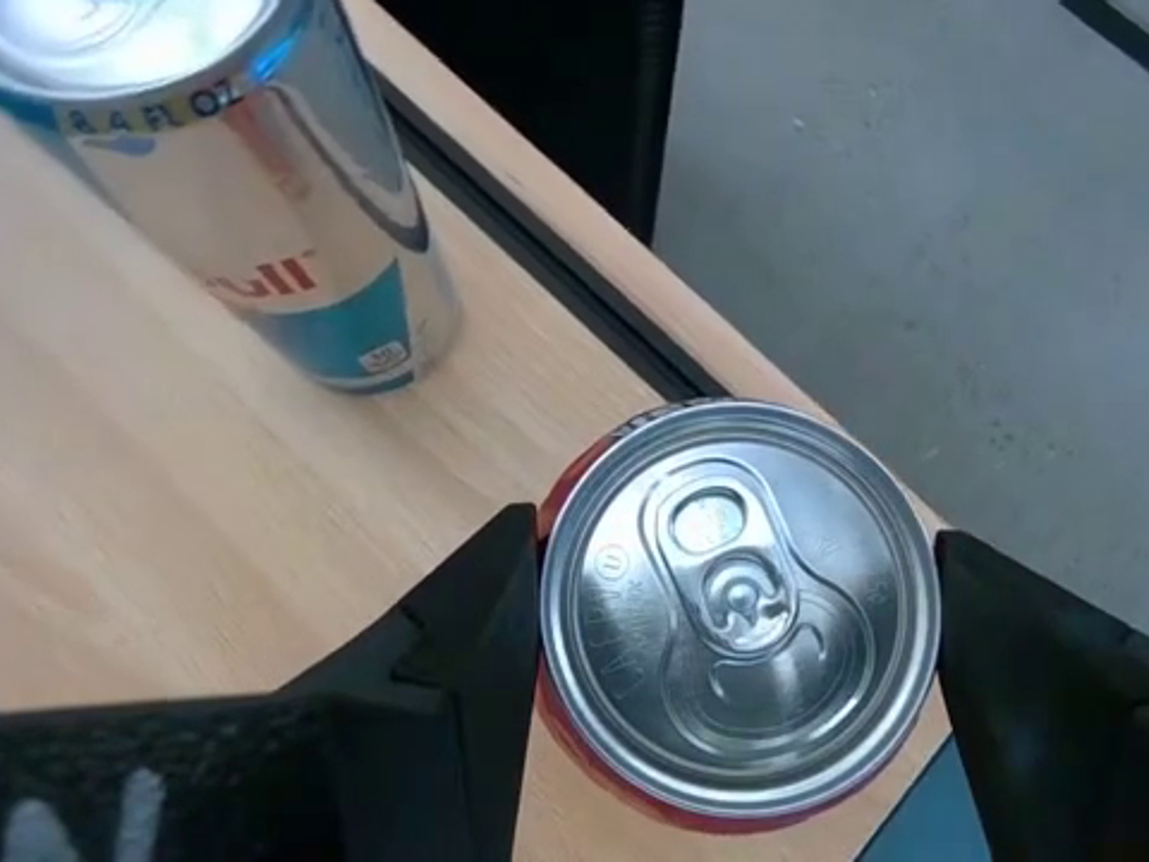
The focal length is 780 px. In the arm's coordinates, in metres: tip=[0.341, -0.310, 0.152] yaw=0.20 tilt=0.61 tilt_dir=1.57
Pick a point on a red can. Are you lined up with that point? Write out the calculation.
Red can: pixel (738, 609)
Going straight down, the gripper lands at: (749, 565)
Gap right in the picture ≈ -0.004 m
Gap up in the picture ≈ -0.006 m
Picture right, in the arm's axes = (cos(yaw), sin(yaw)) = (cos(0.20), sin(0.20)) = (0.980, 0.199)
Picture up, in the arm's axes = (-sin(yaw), cos(yaw)) = (-0.199, 0.980)
Move = gap right × picture right + gap up × picture up = -0.004 × (0.980, 0.199) + (-0.006) × (-0.199, 0.980) = (-0.003, -0.007) m
Goal = tip + move = (0.341, -0.310) + (-0.003, -0.007) = (0.338, -0.317) m
Distance to move = √((-0.003)² + (-0.007)²) = 0.008 m
Lined up (within 0.02 m)? 0.008 < 0.02, so yes
